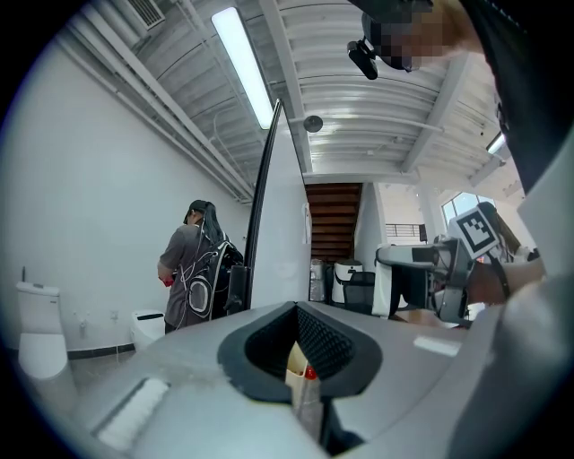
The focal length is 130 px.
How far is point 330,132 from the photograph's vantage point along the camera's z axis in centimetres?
156.8

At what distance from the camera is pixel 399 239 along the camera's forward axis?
5.348 metres

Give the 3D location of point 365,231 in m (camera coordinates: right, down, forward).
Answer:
(1.528, -0.002, 2.534)

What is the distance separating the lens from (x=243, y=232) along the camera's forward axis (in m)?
3.275

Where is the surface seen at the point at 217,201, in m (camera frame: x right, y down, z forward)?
(-1.411, -0.598, 2.425)

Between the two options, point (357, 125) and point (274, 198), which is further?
point (357, 125)

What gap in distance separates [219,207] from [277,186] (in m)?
2.538

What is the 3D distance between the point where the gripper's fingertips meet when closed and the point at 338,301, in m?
2.716

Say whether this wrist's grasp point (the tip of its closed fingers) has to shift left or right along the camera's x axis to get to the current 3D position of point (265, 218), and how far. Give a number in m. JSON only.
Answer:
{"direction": "left", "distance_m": 0.058}

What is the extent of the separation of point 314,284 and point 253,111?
2.870m

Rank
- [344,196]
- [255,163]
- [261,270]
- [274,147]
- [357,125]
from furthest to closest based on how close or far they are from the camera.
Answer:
[344,196] → [255,163] → [357,125] → [274,147] → [261,270]

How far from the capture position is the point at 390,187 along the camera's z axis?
367.9 cm

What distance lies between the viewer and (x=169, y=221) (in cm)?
149.3

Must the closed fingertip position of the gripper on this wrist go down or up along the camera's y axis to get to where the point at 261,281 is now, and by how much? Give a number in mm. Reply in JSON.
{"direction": "down", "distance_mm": 46}

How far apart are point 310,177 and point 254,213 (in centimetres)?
215.0

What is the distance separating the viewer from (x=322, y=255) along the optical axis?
3655mm

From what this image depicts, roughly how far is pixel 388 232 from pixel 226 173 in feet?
22.379

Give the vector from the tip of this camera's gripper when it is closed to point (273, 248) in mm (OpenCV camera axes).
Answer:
(-49, -12, 217)

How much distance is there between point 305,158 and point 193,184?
1.834 meters

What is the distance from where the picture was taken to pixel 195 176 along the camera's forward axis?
1.905 metres

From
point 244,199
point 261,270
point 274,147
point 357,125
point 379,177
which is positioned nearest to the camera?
point 261,270

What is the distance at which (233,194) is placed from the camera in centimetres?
271.1

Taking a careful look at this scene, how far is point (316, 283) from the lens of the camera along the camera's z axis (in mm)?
2592

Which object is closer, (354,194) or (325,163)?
(325,163)

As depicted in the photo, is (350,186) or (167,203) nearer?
(167,203)

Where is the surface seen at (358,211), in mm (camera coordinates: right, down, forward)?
(1466, -446, 2708)

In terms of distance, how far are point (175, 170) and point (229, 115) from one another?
1099 mm
